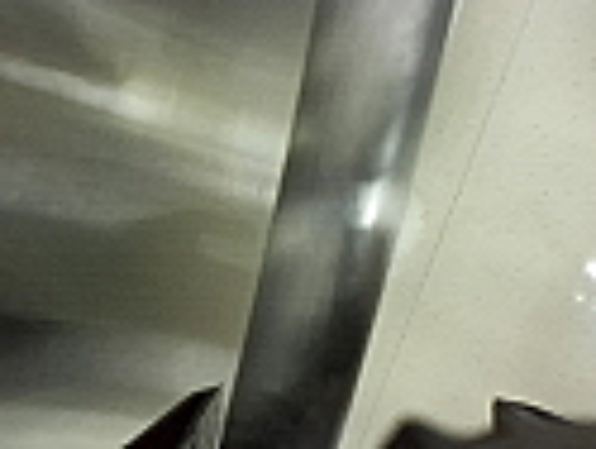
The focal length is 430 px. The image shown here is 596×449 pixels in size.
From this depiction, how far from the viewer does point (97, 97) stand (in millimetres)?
151

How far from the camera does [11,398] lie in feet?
0.56

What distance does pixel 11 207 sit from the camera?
14.8cm

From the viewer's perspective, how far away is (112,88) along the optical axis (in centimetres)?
15.3

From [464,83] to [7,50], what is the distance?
0.78 meters

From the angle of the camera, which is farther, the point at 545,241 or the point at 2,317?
the point at 545,241

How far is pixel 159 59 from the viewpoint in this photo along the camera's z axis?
160mm

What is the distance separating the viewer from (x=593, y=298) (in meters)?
0.79

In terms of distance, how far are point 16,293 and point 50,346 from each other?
0.085 ft

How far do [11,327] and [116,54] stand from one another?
0.11 m

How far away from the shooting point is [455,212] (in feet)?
2.67

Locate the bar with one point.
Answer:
[345,217]

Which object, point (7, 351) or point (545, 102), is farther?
point (545, 102)

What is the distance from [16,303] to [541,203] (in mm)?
816

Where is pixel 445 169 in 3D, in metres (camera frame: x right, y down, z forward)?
(0.273, -0.102, 0.803)

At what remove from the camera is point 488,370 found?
845 mm

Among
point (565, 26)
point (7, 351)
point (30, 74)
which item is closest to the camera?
point (30, 74)

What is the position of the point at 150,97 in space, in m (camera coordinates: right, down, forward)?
(-0.056, -0.048, 0.162)
